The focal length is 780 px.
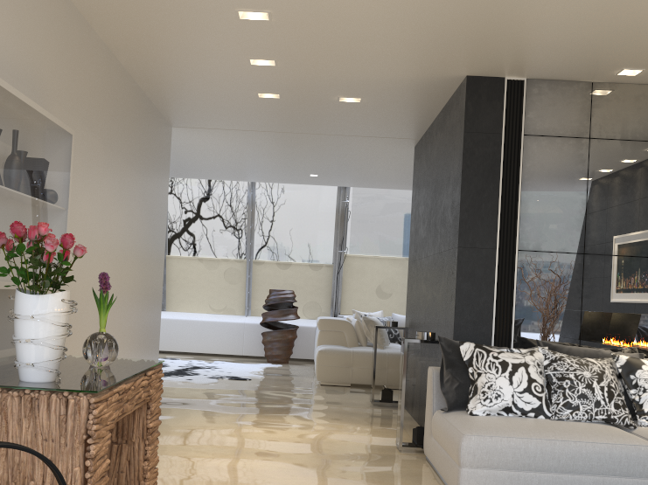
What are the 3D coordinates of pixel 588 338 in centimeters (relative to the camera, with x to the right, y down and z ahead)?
(199, 73, 590)

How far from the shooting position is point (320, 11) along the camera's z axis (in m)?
4.82

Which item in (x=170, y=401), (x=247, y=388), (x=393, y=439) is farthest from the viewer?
(x=247, y=388)

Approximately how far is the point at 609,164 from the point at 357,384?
5.37 m

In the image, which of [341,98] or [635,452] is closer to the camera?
[635,452]

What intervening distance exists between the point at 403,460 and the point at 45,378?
322cm

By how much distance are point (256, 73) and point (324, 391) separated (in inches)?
176

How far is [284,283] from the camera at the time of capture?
1377 cm

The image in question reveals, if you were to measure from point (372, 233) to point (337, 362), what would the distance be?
4.12 meters

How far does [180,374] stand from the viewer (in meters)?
10.2

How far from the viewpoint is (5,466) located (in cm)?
288

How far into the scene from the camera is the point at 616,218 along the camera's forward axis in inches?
235

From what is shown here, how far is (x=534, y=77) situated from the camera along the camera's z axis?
19.7 feet

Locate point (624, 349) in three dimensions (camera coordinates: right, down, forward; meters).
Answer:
(2.26, 0.81, 5.90)

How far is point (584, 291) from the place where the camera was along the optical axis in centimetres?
592

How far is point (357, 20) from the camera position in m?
4.95

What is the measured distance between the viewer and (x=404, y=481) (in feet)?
16.3

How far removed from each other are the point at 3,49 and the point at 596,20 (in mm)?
3370

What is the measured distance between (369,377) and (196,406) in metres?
3.06

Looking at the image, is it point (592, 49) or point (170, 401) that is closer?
point (592, 49)

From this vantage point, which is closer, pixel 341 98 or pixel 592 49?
pixel 592 49

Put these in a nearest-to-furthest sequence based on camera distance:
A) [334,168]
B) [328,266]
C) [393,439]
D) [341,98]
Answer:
[393,439] < [341,98] < [334,168] < [328,266]

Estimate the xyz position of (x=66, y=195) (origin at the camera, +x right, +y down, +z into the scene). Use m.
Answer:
(-1.45, -0.27, 4.35)
